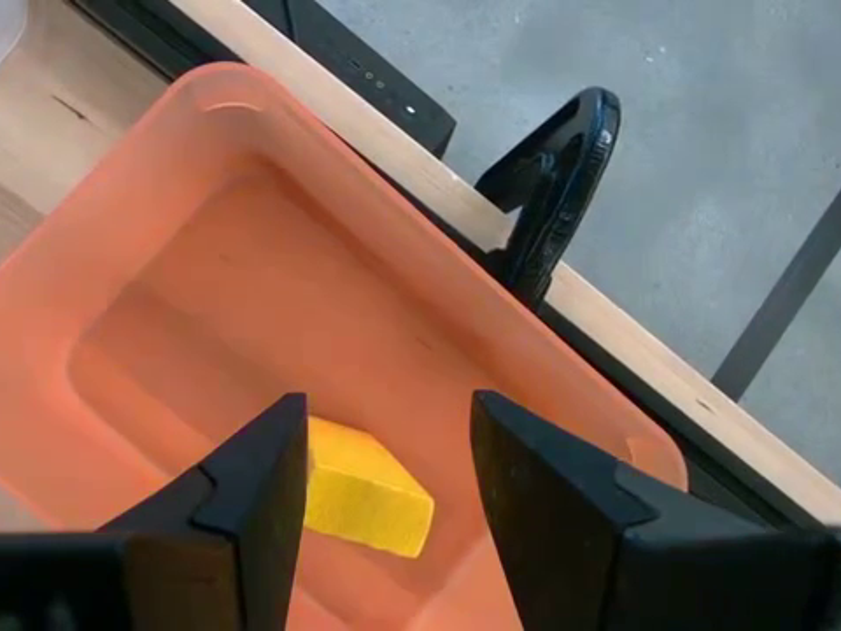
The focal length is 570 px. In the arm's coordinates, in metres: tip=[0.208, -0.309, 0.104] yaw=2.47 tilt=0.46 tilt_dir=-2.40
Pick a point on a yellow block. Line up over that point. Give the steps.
Yellow block: at (363, 491)
Spot straight below the gripper: (346, 392)
Offset right in the picture ≈ -0.004 m
Offset up in the picture ≈ -0.020 m
Picture right, in the arm's axes = (cos(yaw), sin(yaw)) = (cos(2.47), sin(2.47)) = (-0.783, 0.622)
Picture up, in the arm's axes = (-sin(yaw), cos(yaw)) = (-0.622, -0.783)
Move = offset right * picture right + offset up * picture up = -0.004 * (-0.783, 0.622) + (-0.020) * (-0.622, -0.783) = (0.016, 0.013) m
Target = tip + move = (0.208, -0.309) + (0.016, 0.013) = (0.224, -0.296) m
Length of the move = sqrt(0.016^2 + 0.013^2) = 0.021 m
Lined up to begin with (within 0.02 m)? 0.021 >= 0.02, so no
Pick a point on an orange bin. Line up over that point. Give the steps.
Orange bin: at (191, 333)
Spot straight below the gripper: (346, 392)
Offset right in the picture ≈ -0.060 m
Offset up in the picture ≈ 0.023 m
Picture right, in the arm's axes = (cos(yaw), sin(yaw)) = (cos(2.47), sin(2.47)) = (-0.783, 0.622)
Picture up, in the arm's axes = (-sin(yaw), cos(yaw)) = (-0.622, -0.783)
Move = offset right * picture right + offset up * picture up = -0.060 * (-0.783, 0.622) + 0.023 * (-0.622, -0.783) = (0.033, -0.055) m
Target = tip + move = (0.208, -0.309) + (0.033, -0.055) = (0.241, -0.364) m
Length of the move = sqrt(0.033^2 + (-0.055)^2) = 0.064 m
Lined up to begin with (within 0.02 m)? 0.064 >= 0.02, so no
